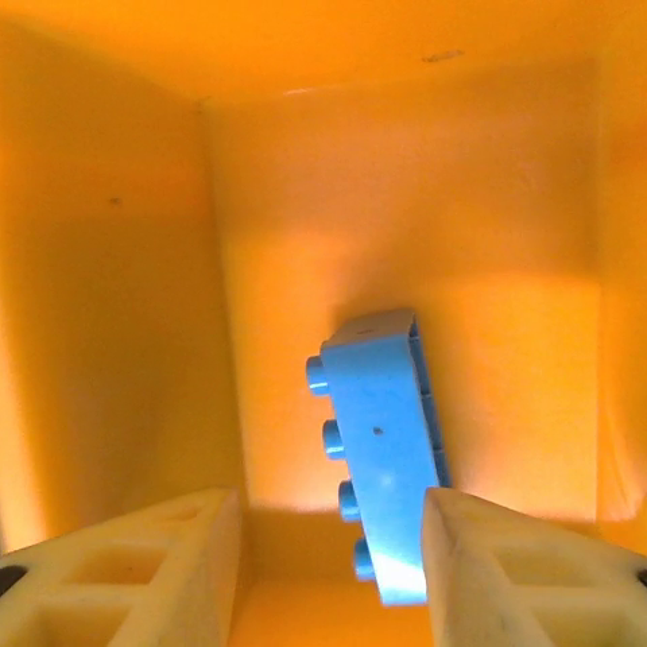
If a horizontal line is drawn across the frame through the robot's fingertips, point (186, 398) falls above it.
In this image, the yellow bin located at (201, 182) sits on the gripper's left.
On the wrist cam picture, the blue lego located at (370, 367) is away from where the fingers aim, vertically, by 1.4 centimetres up.
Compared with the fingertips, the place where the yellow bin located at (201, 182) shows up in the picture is higher.
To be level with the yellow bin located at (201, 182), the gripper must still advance 6.7 centimetres.
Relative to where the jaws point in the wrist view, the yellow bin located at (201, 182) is 4.4 centimetres up.
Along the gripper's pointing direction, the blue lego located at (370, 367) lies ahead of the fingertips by 2.7 centimetres.
